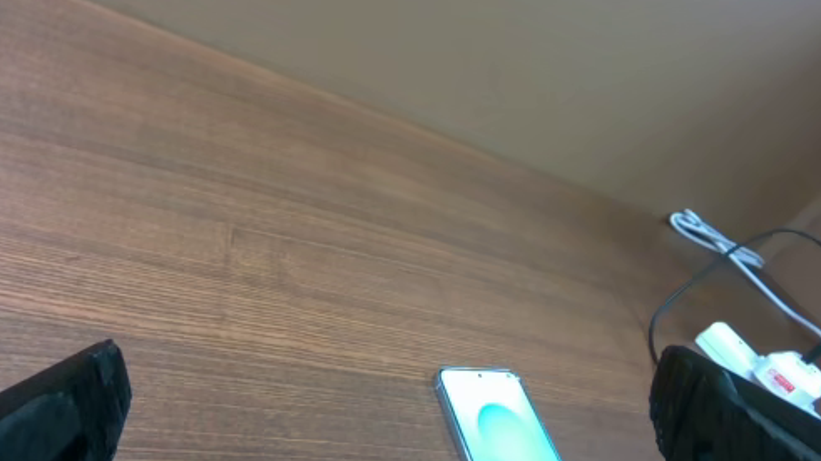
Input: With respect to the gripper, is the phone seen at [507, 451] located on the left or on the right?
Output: right
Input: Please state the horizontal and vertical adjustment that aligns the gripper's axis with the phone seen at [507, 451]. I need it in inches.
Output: 2.6 right, then 8.4 down
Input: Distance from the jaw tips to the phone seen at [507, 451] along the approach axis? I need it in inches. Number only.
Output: 5.8
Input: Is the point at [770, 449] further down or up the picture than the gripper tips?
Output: down
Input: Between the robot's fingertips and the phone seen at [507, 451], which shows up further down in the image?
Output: the phone seen at [507, 451]
